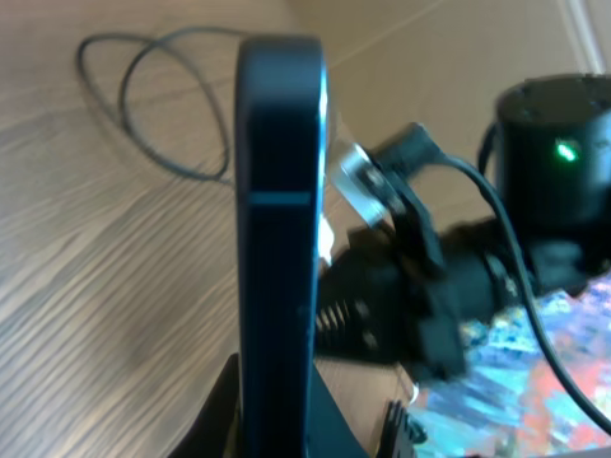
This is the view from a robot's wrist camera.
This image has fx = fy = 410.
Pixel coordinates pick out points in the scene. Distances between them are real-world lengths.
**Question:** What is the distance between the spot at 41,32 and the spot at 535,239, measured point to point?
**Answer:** approx. 43.0 cm

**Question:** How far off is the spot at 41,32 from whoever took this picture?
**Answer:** approx. 36.0 cm

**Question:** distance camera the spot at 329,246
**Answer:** approx. 64.0 cm

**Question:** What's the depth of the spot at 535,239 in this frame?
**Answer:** approx. 23.7 cm

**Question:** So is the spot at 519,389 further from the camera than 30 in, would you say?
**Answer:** yes

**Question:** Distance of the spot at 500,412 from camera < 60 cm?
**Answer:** no

